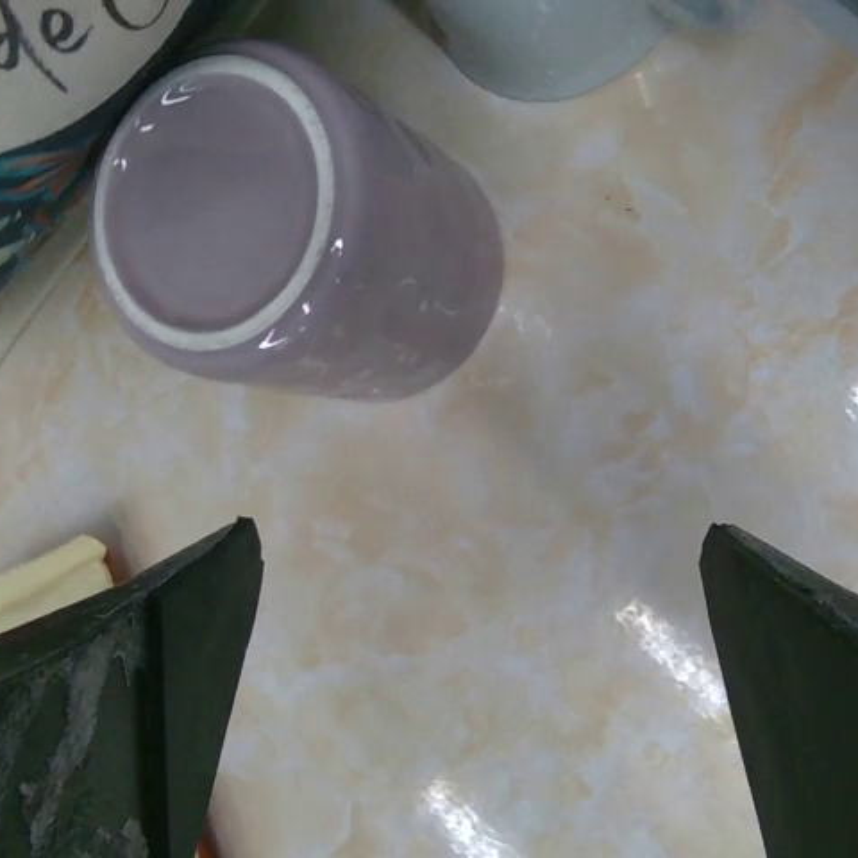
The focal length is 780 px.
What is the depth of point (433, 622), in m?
0.259
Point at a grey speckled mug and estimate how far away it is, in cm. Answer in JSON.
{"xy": [299, 242], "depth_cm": 17.7}
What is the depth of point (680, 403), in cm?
23.2
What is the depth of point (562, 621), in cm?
24.4
